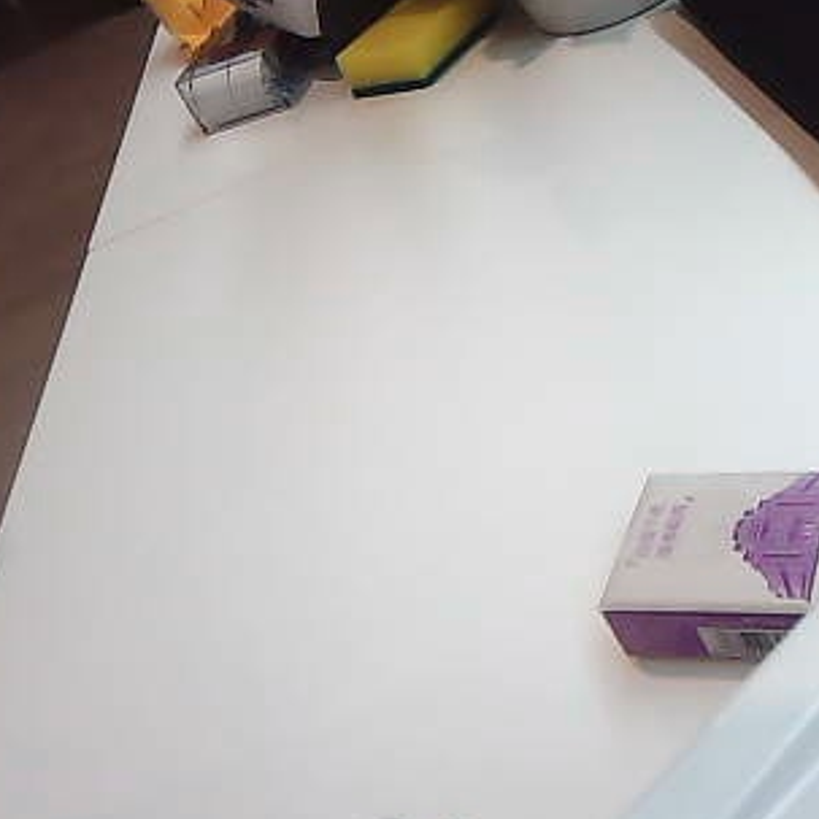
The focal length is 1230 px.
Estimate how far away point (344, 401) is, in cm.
53.5
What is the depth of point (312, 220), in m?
0.706
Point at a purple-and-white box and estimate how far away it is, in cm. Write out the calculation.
Location: (725, 563)
Edges: (742, 473), (748, 656)
Span in pixels = √((748 - 742)² + (656 - 473)²) = 183 px
Actual span ≈ 5.4 cm
Distance = focal length × actual span / span in pixels = 1230 × 5.4 / 183 = 36.3 cm
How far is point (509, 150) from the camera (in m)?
0.679
